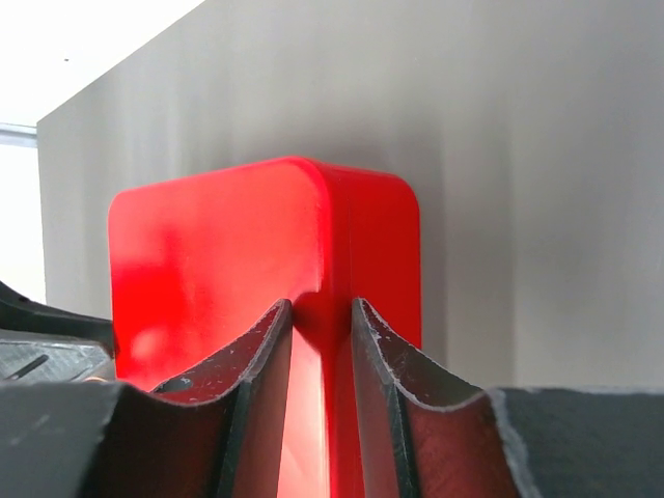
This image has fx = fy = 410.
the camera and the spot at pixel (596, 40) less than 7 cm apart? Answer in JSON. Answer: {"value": false}
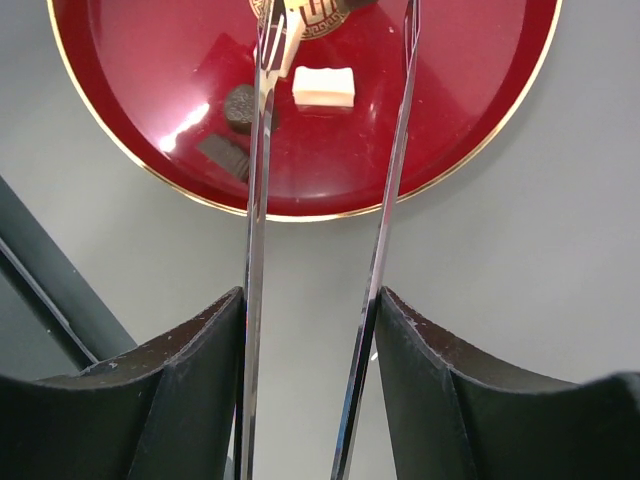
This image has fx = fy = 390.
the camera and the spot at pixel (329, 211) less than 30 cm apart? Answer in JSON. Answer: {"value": true}
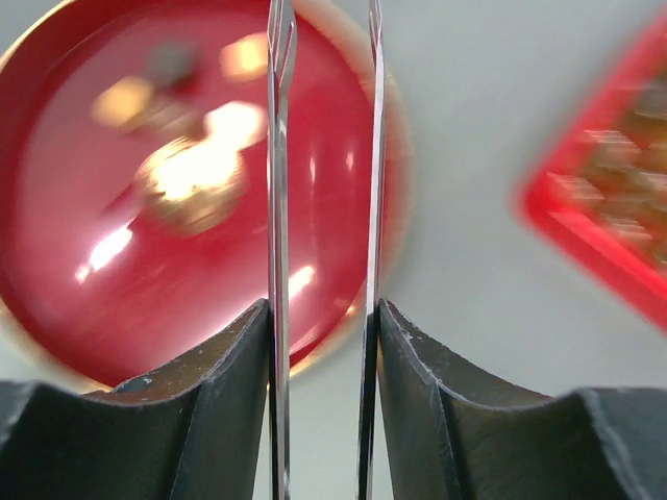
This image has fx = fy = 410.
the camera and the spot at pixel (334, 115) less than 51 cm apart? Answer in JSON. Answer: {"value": true}
